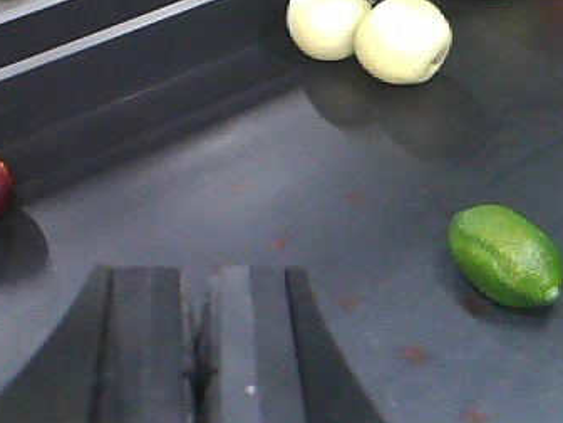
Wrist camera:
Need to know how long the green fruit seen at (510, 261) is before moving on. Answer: approximately 8 centimetres
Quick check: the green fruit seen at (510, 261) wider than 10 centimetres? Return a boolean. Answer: false
